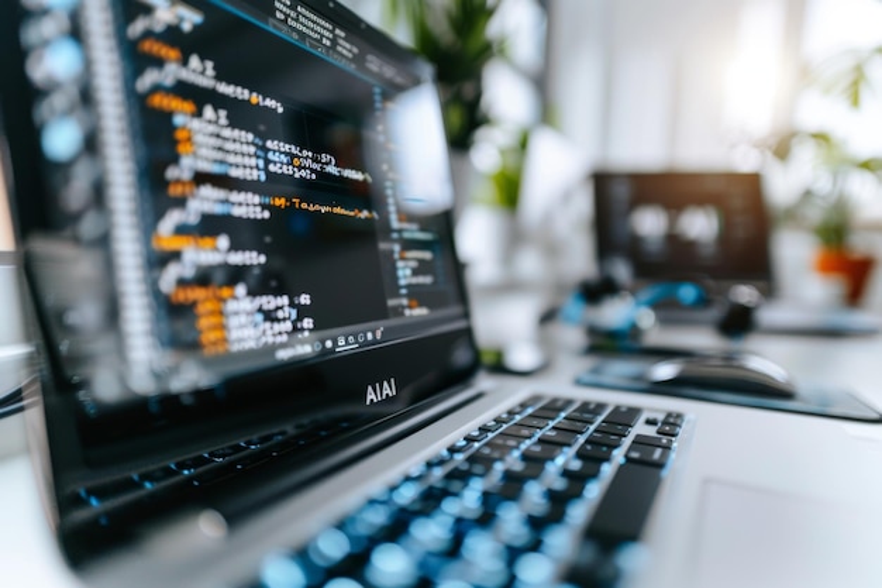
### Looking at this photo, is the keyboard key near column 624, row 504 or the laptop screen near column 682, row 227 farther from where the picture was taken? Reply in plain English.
Of the keyboard key near column 624, row 504 and the laptop screen near column 682, row 227, the one with the larger depth is the laptop screen.

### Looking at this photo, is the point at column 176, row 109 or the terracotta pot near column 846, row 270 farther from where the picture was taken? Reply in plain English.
Of the point at column 176, row 109 and the terracotta pot near column 846, row 270, the one with the larger depth is the terracotta pot near column 846, row 270.

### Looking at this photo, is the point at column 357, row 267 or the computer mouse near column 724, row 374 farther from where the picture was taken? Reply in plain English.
Of the point at column 357, row 267 and the computer mouse near column 724, row 374, the one with the larger depth is the computer mouse near column 724, row 374.

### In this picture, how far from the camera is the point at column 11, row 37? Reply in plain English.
The estimated depth of the point at column 11, row 37 from the camera is 30.2 centimeters.

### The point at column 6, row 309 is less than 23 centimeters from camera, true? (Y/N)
N.

